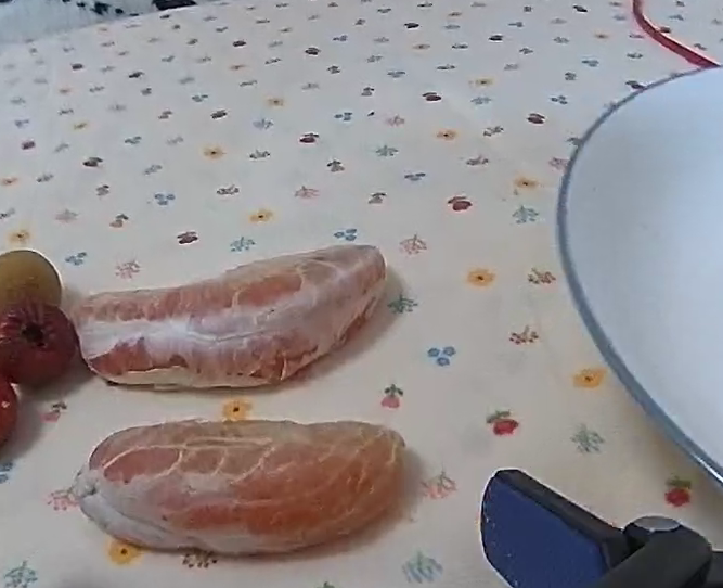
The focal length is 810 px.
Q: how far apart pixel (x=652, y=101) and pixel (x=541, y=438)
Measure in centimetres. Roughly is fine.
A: 11cm.
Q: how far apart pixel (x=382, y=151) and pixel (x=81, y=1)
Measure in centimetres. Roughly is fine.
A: 53cm.
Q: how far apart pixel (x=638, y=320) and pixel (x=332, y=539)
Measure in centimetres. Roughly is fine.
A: 9cm.
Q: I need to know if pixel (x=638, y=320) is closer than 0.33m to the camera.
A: Yes.
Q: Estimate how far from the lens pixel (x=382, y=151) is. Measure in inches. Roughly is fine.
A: 12in.
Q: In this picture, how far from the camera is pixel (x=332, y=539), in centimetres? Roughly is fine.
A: 17cm.
